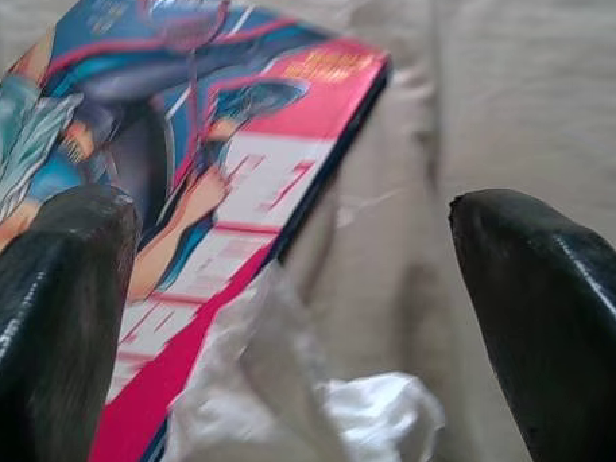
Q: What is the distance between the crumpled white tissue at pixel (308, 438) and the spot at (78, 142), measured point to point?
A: It's about 13.2 cm.
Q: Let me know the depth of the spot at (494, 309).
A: 8.9 cm from the camera.
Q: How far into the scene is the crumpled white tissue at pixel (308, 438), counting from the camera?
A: The crumpled white tissue at pixel (308, 438) sits about 12.4 cm away.
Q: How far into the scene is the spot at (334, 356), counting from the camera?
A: Somewhere near 16.8 cm.
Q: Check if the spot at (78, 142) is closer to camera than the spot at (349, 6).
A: yes
